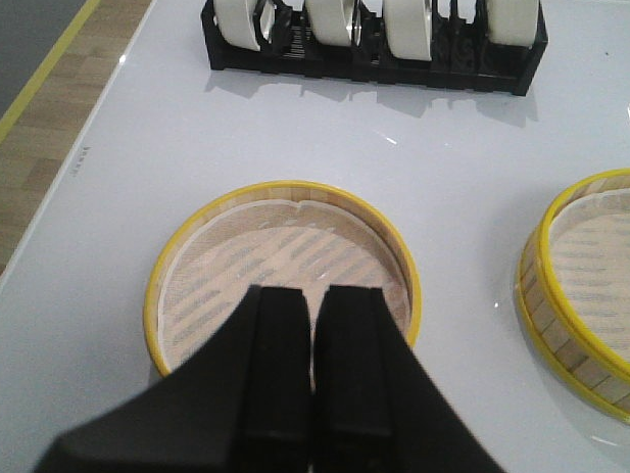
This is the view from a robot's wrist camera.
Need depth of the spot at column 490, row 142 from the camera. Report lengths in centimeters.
about 57.1 centimeters
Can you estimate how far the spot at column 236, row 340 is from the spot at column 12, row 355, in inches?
about 17.1 inches
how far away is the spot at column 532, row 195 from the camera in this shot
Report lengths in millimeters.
about 528 millimeters
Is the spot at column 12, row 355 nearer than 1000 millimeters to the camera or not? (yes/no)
yes
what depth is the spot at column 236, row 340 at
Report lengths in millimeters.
about 91 millimeters
